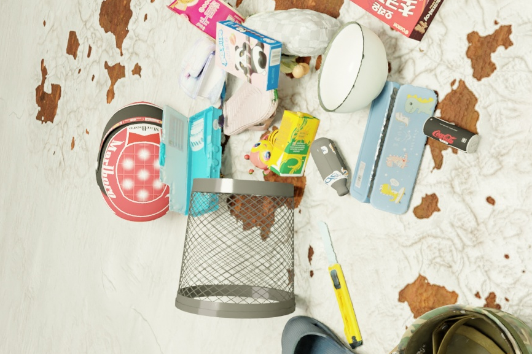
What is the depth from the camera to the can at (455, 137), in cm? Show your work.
Edge pixels: (424, 123), (478, 146)
True size parallel to the image plane ≈ 8.7 cm
Size in pixels = sqrt((478 - 424)^2 + (146 - 123)^2) = 59 px
Focal length ≈ 560 px
Depth = focal length * true size / size in pixels = 560 * 8.7 / 59 = 82.6 cm
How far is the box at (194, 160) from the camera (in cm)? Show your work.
Edge pixels: (203, 109), (201, 214)
True size parallel to the image plane ≈ 21.8 cm
Size in pixels = sqrt((203 - 201)^2 + (214 - 109)^2) = 105 px
Depth = focal length * true size / size in pixels = 560 * 21.8 / 105 = 116.3 cm
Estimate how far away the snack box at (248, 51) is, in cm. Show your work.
Edge pixels: (215, 41), (279, 69)
True size parallel to the image plane ≈ 12.7 cm
Size in pixels = sqrt((279 - 215)^2 + (69 - 41)^2) = 70 px
Depth = focal length * true size / size in pixels = 560 * 12.7 / 70 = 101.6 cm
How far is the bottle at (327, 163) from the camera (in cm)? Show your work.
Edge pixels: (318, 138), (345, 195)
True size parallel to the image plane ≈ 11.1 cm
Size in pixels = sqrt((345 - 318)^2 + (195 - 138)^2) = 63 px
Depth = focal length * true size / size in pixels = 560 * 11.1 / 63 = 98.7 cm
